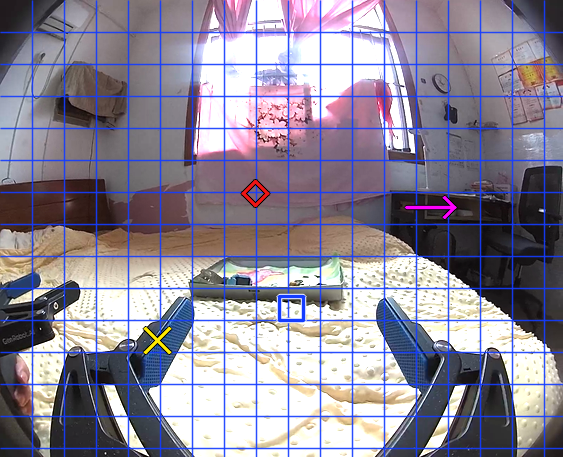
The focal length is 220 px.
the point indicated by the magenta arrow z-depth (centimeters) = 101
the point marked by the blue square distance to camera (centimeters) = 36
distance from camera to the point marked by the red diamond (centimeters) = 137
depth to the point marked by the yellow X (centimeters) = 7
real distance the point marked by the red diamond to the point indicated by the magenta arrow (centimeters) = 128
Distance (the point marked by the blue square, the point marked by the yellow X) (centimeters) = 31
